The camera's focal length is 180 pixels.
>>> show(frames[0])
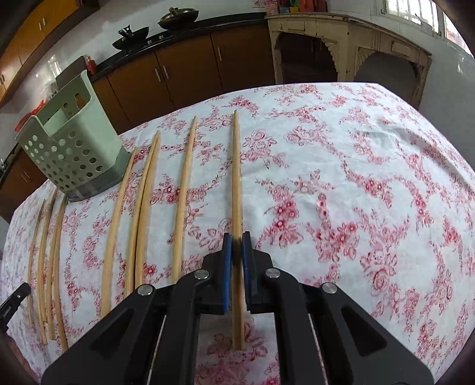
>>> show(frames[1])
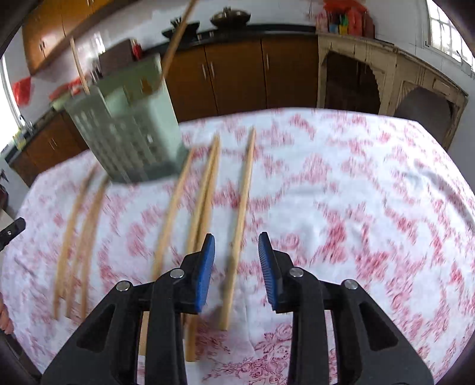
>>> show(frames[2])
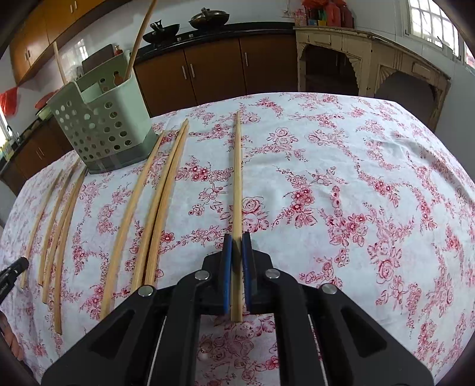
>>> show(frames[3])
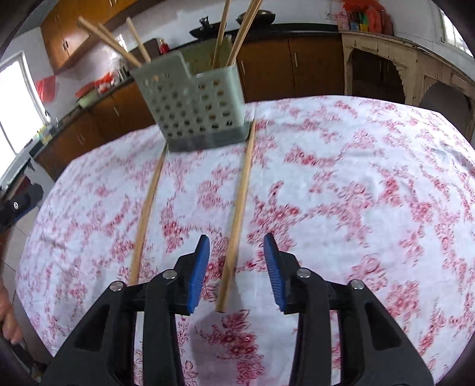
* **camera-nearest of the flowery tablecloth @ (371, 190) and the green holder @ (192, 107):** the flowery tablecloth
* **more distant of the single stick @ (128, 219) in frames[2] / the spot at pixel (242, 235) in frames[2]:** the single stick @ (128, 219) in frames[2]
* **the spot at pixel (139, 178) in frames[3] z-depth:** 24.3 centimetres
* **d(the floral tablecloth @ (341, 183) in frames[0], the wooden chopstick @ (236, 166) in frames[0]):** 10.0 centimetres
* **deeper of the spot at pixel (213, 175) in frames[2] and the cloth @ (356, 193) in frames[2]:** the spot at pixel (213, 175) in frames[2]
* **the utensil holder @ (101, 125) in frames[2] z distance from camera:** 16.2 centimetres
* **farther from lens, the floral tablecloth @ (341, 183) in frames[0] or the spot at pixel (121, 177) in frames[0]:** the spot at pixel (121, 177) in frames[0]
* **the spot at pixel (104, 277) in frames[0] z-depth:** 11.9 centimetres
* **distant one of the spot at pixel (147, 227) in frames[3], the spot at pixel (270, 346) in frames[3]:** the spot at pixel (147, 227) in frames[3]
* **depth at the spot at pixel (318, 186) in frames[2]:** 15.4 centimetres
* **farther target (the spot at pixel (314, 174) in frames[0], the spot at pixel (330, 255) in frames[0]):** the spot at pixel (314, 174) in frames[0]
